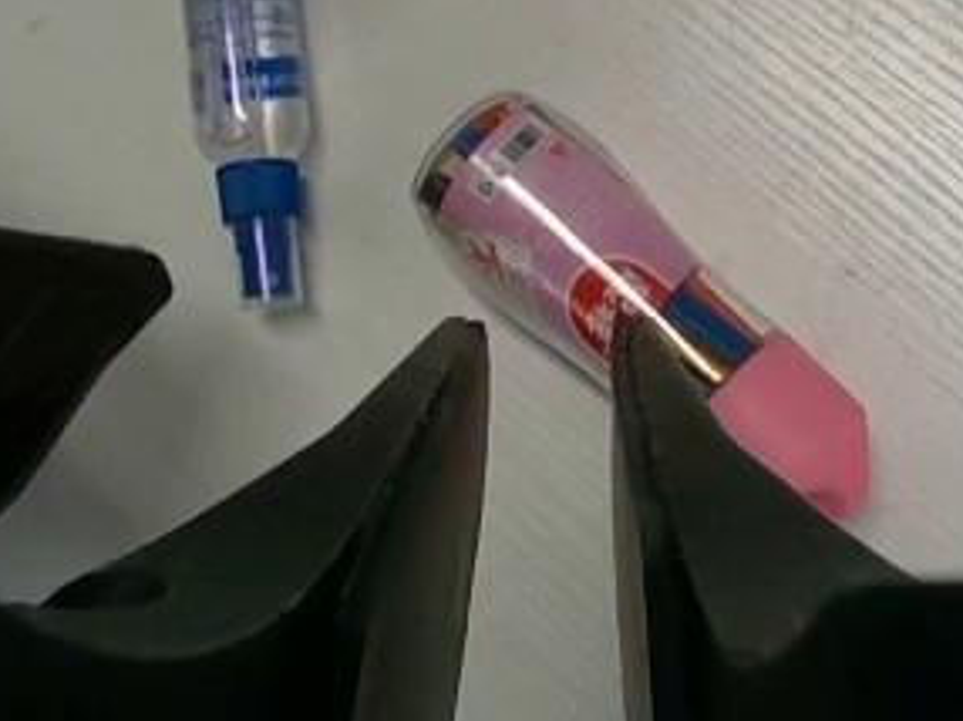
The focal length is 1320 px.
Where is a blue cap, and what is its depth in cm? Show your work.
Location: (260, 190)
Edges: (259, 160), (259, 301)
Span in pixels = 301 - 160 = 141 px
Physical span ≈ 3.9 cm
Depth = focal length · physical span / span in pixels = 1320 · 3.9 / 141 = 36.5 cm
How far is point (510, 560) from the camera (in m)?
0.35
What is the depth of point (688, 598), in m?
0.07
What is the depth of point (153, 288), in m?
0.30
